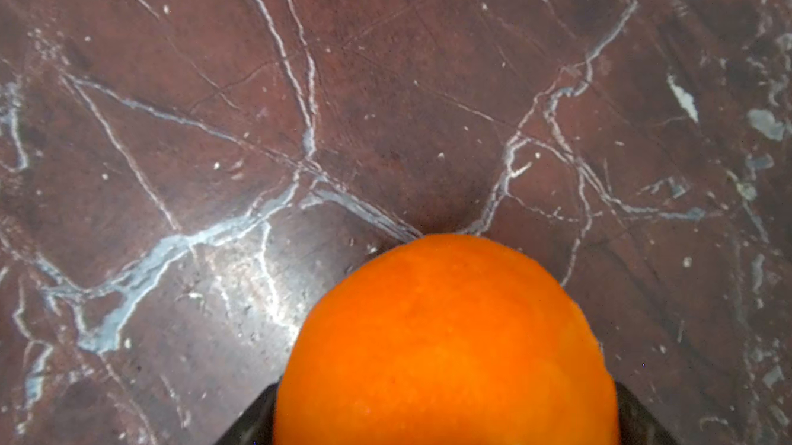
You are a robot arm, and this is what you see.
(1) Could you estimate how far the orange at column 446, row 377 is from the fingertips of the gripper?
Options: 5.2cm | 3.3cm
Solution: 3.3cm
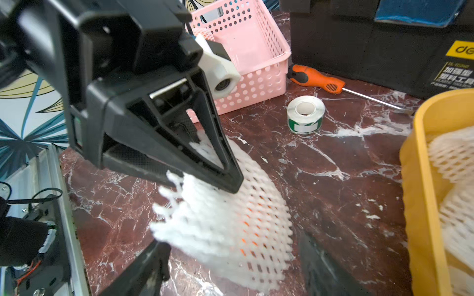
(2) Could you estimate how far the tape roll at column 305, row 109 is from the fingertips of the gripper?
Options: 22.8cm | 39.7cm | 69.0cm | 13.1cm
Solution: 22.8cm
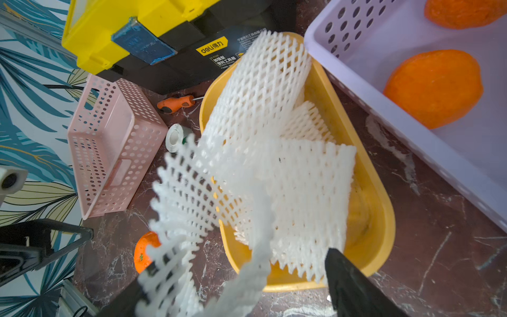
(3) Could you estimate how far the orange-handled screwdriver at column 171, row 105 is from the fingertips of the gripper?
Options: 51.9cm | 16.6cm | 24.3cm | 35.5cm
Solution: 35.5cm
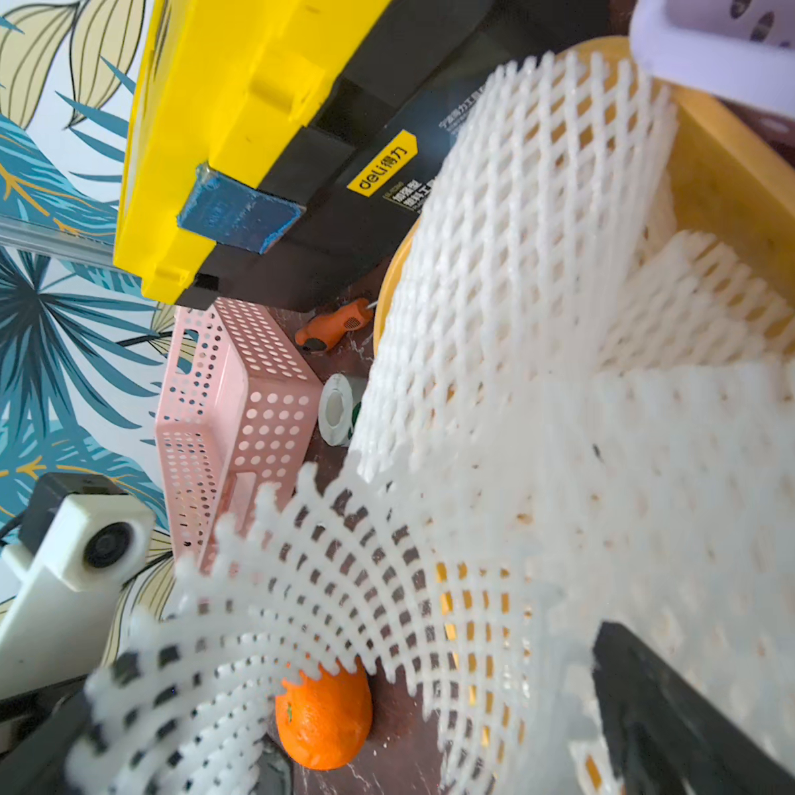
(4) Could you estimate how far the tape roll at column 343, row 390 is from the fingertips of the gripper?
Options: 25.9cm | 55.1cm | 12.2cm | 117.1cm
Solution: 25.9cm
